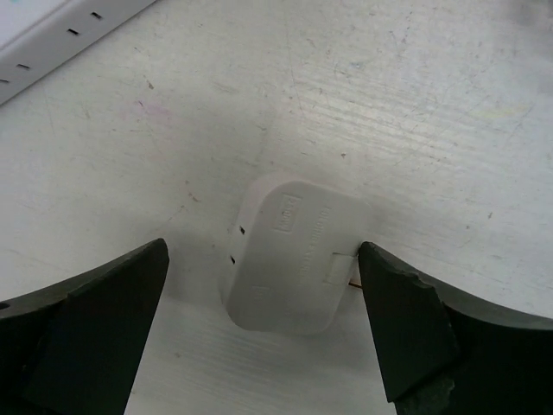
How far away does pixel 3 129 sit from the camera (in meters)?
0.17

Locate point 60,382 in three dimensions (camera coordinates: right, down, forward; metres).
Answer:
(-0.050, 0.039, 0.077)

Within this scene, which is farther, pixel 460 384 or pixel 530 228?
pixel 530 228

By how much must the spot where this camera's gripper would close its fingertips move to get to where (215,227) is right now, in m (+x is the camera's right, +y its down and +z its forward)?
(-0.024, -0.009, 0.019)

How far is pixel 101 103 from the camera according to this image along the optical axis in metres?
0.17

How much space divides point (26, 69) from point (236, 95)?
3.75 inches

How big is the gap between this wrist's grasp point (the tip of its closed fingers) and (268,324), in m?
0.03

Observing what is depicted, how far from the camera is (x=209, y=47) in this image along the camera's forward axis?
0.505 feet

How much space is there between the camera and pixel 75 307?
0.269ft

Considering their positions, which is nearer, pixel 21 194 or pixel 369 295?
pixel 369 295

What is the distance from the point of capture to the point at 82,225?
0.18m

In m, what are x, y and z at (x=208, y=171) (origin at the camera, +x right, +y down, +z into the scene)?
(-0.033, -0.020, 0.164)

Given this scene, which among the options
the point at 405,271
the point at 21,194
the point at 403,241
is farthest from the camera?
the point at 21,194

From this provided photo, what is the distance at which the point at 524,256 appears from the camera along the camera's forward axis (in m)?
0.15

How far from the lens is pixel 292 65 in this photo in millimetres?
151

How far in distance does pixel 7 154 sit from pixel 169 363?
14.1 centimetres

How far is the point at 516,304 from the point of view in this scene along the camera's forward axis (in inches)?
6.12

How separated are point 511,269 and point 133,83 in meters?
0.20

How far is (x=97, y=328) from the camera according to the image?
9.2 centimetres

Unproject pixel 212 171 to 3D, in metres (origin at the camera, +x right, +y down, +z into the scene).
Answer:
(-0.031, -0.020, 0.164)

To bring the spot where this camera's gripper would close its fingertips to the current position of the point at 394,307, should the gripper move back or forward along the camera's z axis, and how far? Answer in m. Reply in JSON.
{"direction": "back", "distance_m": 0.043}

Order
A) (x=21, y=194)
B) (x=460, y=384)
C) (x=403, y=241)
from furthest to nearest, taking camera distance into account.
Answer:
(x=21, y=194), (x=403, y=241), (x=460, y=384)

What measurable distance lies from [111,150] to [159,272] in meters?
0.07

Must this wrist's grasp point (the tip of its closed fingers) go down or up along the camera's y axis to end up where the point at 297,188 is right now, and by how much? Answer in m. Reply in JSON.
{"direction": "up", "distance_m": 0.026}

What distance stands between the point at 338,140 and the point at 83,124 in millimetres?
126

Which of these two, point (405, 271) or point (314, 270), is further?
point (314, 270)

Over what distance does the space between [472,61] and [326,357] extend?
15.2 centimetres
